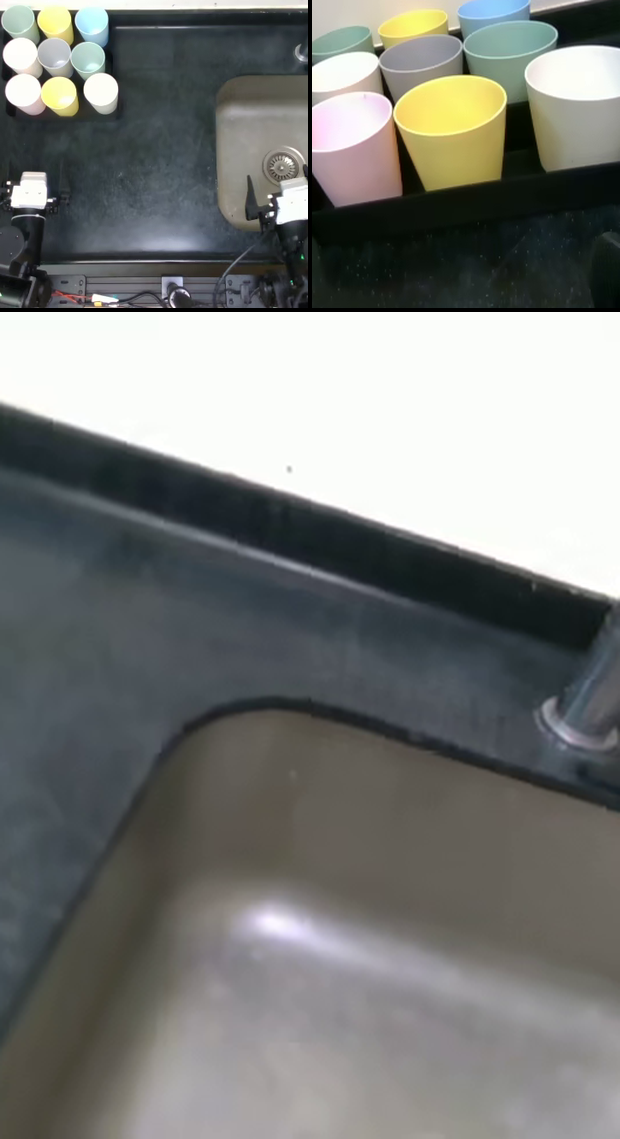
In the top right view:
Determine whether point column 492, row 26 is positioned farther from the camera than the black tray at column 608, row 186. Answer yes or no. Yes.
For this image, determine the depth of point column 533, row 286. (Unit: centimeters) Roughly 24.5 centimeters.
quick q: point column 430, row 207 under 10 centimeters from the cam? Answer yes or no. No.
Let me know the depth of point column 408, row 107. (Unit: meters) Roughly 0.279 meters.
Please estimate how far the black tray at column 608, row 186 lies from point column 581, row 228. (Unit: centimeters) Roughly 3.3 centimeters.
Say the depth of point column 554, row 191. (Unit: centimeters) Roughly 27.1 centimeters.
